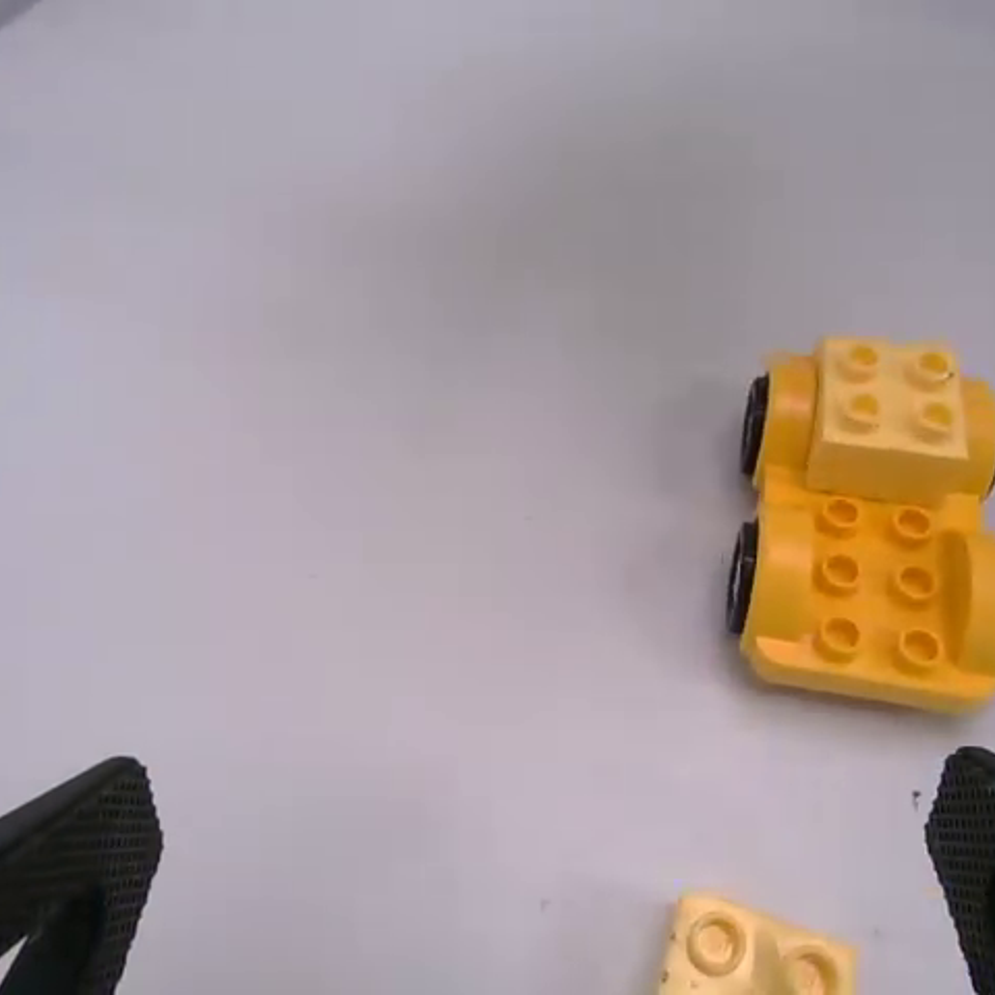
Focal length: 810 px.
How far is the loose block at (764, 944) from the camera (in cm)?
13.9
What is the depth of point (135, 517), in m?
0.227
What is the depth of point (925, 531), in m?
0.186
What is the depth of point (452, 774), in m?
0.181
